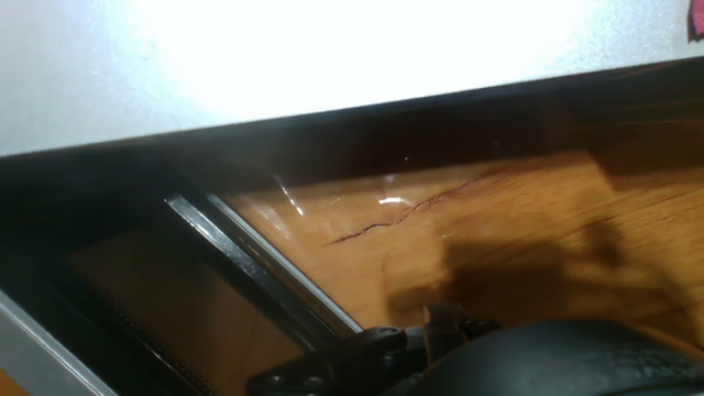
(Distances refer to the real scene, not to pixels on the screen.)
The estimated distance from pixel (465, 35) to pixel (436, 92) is 2.2 cm.
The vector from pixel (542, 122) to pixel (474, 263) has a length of 13.6 cm.
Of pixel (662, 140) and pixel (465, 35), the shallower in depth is pixel (465, 35).
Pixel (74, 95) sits 18.9 cm from the camera.
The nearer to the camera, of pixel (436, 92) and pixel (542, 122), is pixel (436, 92).
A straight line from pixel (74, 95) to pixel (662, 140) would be 43.3 cm long.
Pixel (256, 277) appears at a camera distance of 43.4 cm.
